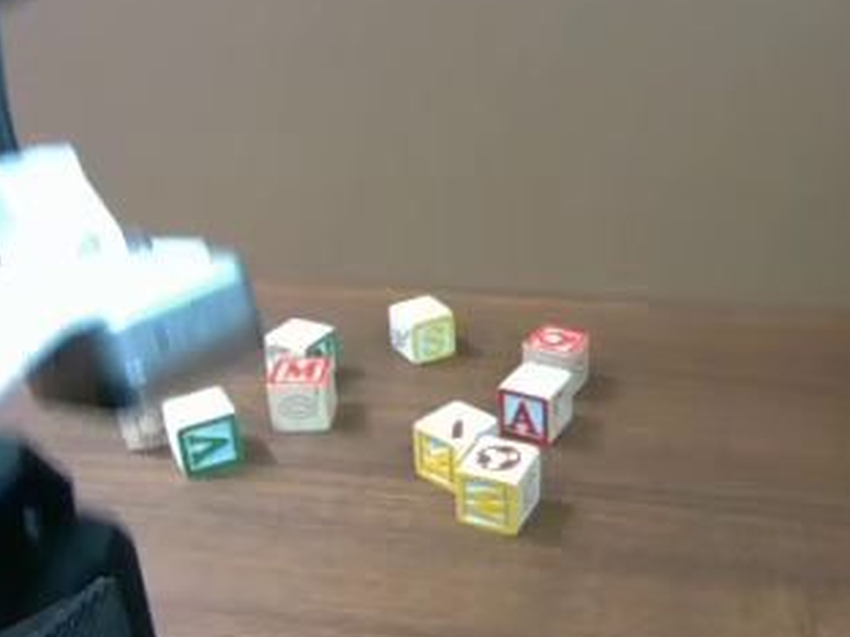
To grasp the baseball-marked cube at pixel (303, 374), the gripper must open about 4 centimeters.
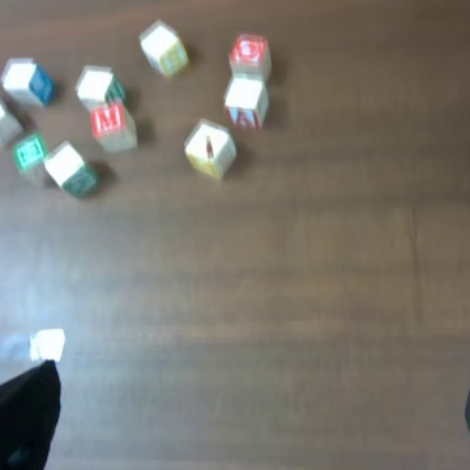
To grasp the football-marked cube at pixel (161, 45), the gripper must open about 4 centimeters.
